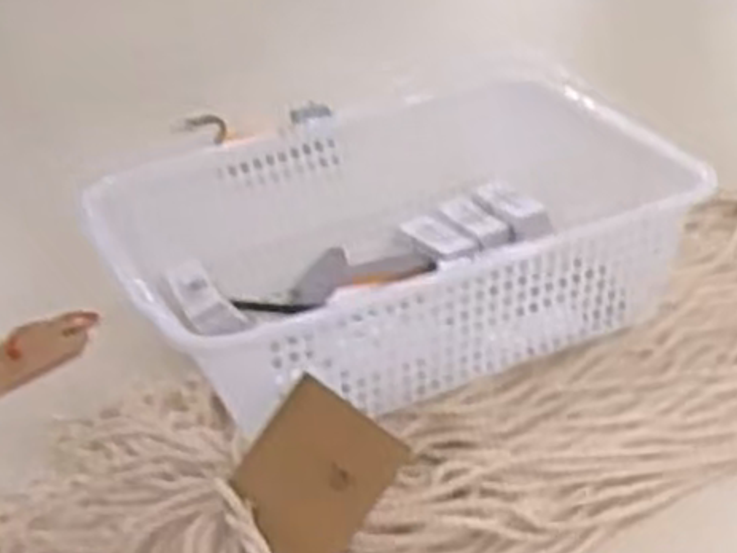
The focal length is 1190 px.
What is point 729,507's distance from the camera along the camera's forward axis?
84.3cm

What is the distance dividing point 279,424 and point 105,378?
0.269 metres

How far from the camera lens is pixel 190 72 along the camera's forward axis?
5.861 ft

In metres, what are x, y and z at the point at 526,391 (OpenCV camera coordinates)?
(0.121, 0.088, 0.909)

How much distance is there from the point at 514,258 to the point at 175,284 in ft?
0.961

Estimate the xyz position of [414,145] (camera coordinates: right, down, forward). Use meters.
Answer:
(0.054, -0.148, 1.379)

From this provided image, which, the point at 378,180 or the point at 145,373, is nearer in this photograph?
the point at 145,373

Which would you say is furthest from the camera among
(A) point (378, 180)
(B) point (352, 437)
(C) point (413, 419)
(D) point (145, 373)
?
(A) point (378, 180)

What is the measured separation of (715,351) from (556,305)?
14.1 centimetres

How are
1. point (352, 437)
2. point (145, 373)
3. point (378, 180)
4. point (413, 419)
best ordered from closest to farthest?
1. point (352, 437)
2. point (413, 419)
3. point (145, 373)
4. point (378, 180)

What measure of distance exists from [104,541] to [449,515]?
231mm

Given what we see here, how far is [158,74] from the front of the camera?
5.791ft

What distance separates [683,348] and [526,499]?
0.210 m

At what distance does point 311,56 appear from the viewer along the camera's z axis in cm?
189.8

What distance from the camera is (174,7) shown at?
1.817m

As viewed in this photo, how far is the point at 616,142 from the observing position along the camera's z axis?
3.309 ft

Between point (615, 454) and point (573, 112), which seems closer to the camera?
point (615, 454)

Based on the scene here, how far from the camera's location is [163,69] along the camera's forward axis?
69.79 inches

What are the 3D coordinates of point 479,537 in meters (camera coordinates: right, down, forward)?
(0.076, 0.179, 0.806)

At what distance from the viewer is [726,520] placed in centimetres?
83.8

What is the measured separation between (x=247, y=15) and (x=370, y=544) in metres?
1.237

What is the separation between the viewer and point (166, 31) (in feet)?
5.894

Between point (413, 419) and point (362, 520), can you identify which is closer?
point (362, 520)
